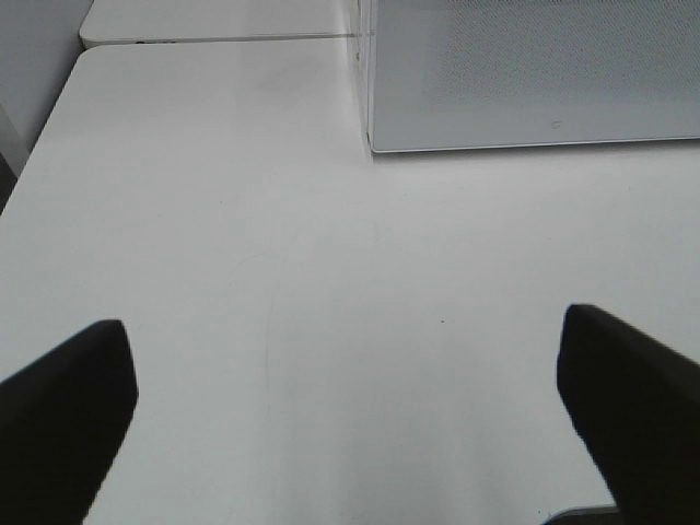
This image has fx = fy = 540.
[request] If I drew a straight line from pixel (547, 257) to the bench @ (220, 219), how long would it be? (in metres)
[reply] Around 0.291 metres
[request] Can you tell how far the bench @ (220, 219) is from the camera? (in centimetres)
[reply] Around 49.8 centimetres
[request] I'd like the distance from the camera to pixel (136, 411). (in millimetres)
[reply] Around 375 millimetres
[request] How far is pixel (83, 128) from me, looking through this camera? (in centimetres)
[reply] Around 59.5 centimetres
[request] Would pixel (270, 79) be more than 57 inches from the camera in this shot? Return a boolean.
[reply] False
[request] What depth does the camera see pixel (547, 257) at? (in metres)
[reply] Around 0.458 metres
